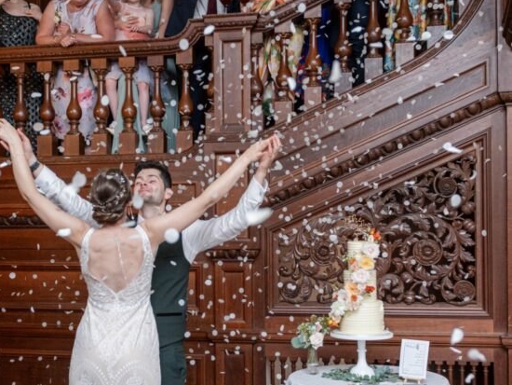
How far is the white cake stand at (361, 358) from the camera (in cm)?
419.5
